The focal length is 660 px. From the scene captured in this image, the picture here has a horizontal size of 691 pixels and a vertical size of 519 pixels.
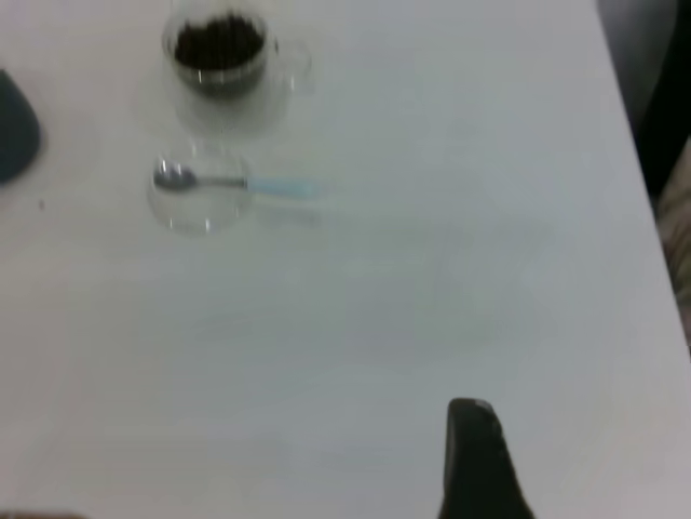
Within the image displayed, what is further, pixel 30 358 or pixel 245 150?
pixel 245 150

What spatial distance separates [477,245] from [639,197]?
149 millimetres

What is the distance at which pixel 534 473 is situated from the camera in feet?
1.474

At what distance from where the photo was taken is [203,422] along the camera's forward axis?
464 mm

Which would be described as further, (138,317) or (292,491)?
(138,317)

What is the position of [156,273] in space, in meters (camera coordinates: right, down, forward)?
(-0.145, 0.006, 0.520)

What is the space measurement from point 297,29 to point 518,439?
432 millimetres

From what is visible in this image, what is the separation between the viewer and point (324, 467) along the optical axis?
44.9cm

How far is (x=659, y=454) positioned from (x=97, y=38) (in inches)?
23.63

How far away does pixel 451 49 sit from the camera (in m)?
0.637

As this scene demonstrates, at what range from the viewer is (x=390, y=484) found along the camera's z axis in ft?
1.458

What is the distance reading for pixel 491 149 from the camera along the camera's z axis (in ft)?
1.906

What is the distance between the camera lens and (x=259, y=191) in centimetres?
55.7

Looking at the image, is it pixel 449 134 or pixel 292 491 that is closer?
pixel 292 491

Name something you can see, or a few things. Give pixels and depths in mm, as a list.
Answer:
- blue spoon (232,183): 560 mm

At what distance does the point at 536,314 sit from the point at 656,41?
20.72 inches

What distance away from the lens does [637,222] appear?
0.547 meters

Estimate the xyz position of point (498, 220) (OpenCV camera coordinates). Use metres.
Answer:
(0.131, -0.038, 0.546)
